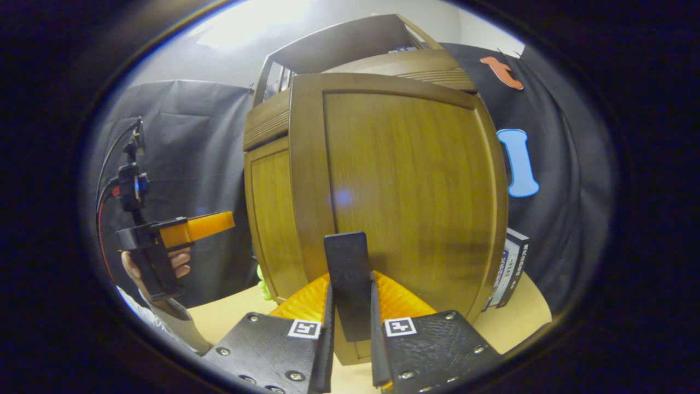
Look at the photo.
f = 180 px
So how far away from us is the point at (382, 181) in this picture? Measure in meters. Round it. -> 0.15 m
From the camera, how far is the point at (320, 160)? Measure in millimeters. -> 139 mm
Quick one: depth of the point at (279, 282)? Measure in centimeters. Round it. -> 41 cm
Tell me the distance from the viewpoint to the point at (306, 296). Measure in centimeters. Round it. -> 10 cm
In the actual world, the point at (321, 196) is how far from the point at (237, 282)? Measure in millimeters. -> 1096 mm
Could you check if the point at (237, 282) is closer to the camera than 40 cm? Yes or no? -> no
